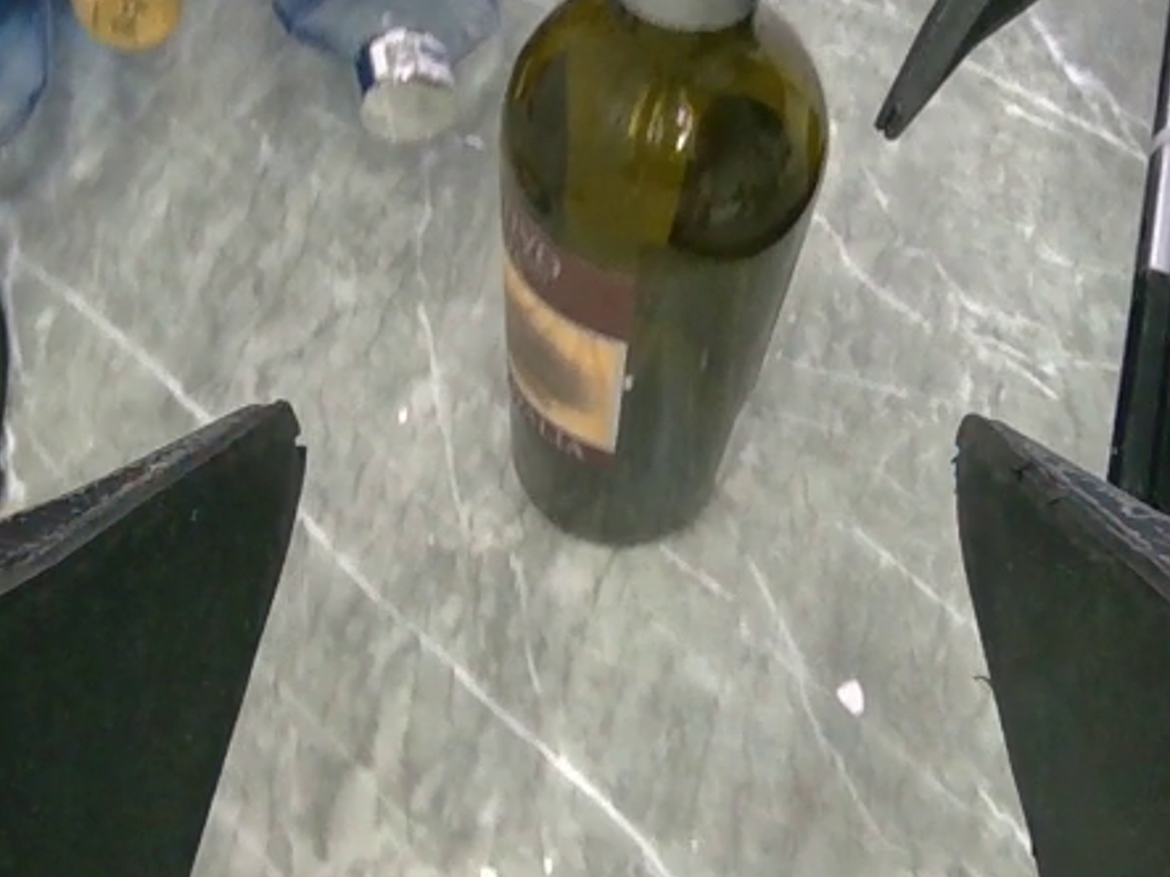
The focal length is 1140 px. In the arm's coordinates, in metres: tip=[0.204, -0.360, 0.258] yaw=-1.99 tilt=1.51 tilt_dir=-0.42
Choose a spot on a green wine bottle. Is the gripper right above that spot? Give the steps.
Green wine bottle: pixel (661, 106)
Going straight down, the gripper lands at: (579, 825)
Offset right in the image ≈ 0.005 m
Offset up in the image ≈ 0.089 m
Image right, in the arm's axes = (cos(yaw), sin(yaw)) = (cos(-1.99), sin(-1.99)) = (-0.407, -0.913)
Image up, in the arm's axes = (-sin(yaw), cos(yaw)) = (0.913, -0.407)
Move = offset right × image right + offset up × image up = 0.005 × (-0.407, -0.913) + 0.089 × (0.913, -0.407) = (0.079, -0.041) m
Target = tip + move = (0.204, -0.360) + (0.079, -0.041) = (0.283, -0.401) m
Distance to move = √(0.079² + (-0.041)²) = 0.089 m
Lined up (within 0.02 m)? 0.089 ≥ 0.02, so no
